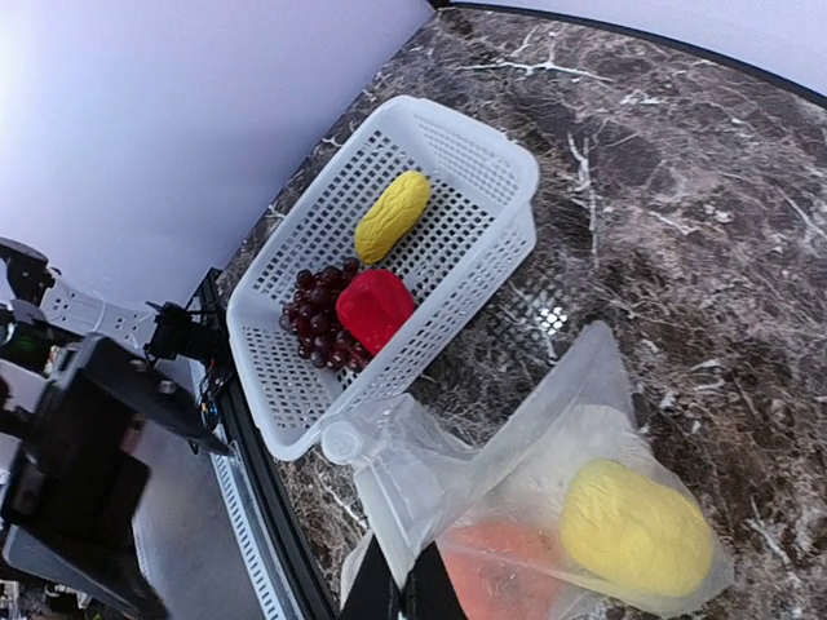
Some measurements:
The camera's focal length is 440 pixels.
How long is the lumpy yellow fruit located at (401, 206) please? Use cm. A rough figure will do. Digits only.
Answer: 12
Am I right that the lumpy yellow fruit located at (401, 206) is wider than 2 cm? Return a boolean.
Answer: true
